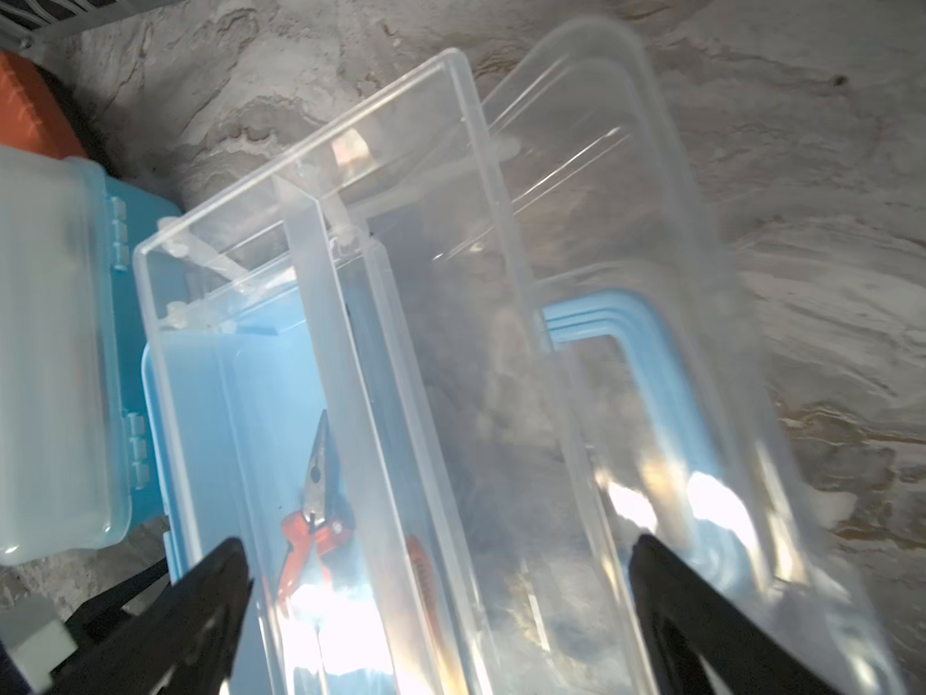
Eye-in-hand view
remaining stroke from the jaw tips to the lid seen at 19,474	4.8 inches
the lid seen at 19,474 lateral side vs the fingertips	left
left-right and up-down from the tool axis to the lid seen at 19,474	left 10.6 inches, then down 3.6 inches
